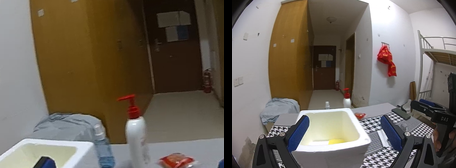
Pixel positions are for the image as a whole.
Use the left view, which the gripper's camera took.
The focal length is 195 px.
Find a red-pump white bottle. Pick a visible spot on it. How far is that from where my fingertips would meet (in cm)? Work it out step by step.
Where the fingertips would meet: pixel (138, 156), depth ≈ 12.9 cm
Red-pump white bottle: pixel (138, 141), depth ≈ 43.0 cm
Forward = object depth − fingertip depth = 43.0 − 12.9 = 30.1 cm
Right of the fingertips ≈ 0.2 cm
Down from the fingertips ≈ 4.9 cm
Total distance = √(forward² + right² + down²) = √(30.1² + 0.2² + 4.9²) = 30.5 cm
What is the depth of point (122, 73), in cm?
214.4
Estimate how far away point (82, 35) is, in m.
1.430
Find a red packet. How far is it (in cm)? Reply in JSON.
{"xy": [177, 160], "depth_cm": 45.7}
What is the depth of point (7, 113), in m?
1.230
